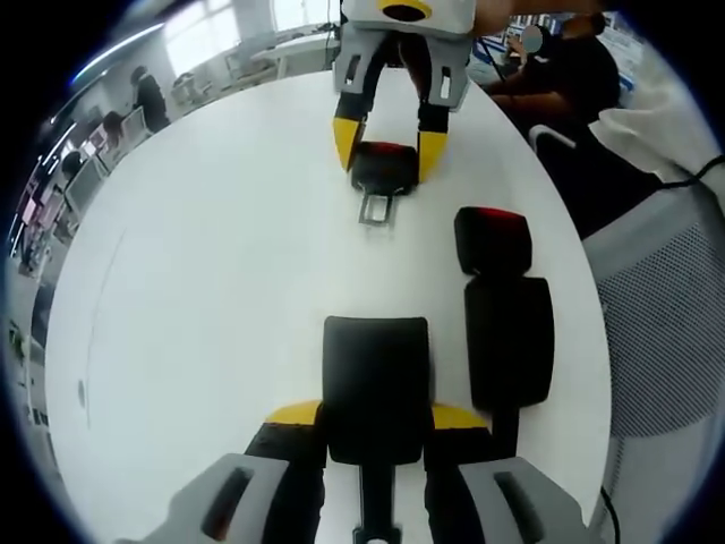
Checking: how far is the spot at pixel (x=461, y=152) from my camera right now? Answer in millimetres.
About 207 millimetres.
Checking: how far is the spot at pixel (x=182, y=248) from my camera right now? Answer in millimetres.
About 164 millimetres.
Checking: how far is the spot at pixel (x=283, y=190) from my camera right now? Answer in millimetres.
About 183 millimetres.
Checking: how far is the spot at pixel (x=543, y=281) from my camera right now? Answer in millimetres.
About 120 millimetres.
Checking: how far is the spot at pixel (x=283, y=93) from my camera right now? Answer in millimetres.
About 293 millimetres.
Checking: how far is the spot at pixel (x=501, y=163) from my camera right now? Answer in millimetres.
About 204 millimetres.
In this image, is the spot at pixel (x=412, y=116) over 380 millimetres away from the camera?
No.
